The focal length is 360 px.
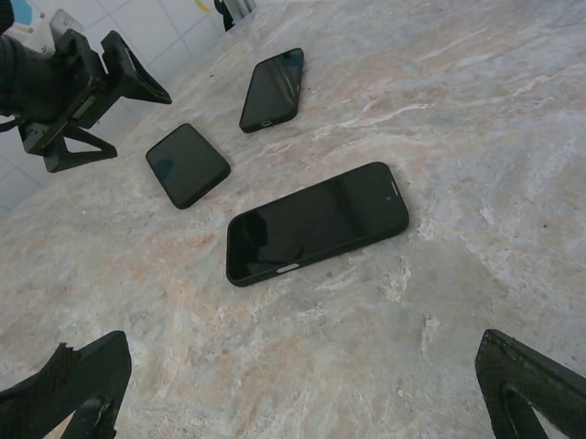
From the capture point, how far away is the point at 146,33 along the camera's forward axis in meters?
0.654

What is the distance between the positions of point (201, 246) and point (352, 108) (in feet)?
0.685

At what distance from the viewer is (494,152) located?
27.1 centimetres

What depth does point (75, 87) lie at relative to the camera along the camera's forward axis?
296 millimetres

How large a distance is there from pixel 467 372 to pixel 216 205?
10.40 inches

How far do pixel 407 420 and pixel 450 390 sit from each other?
0.028 metres

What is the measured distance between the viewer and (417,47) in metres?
0.400

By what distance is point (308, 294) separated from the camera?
260mm

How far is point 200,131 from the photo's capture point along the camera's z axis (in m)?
0.477

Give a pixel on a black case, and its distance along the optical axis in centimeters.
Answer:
[316, 222], 28.6 centimeters

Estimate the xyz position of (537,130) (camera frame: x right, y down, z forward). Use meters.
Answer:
(0.183, -0.068, 0.268)

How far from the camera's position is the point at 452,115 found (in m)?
0.313

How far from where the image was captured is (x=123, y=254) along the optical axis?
1.236 feet

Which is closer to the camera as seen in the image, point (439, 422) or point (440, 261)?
point (439, 422)

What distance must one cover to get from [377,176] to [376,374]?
5.92 inches

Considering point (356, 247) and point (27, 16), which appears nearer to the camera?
point (356, 247)

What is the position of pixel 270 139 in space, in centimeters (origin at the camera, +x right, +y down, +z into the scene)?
(-2.9, -9.0, 40.1)

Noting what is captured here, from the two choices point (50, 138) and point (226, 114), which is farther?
point (226, 114)
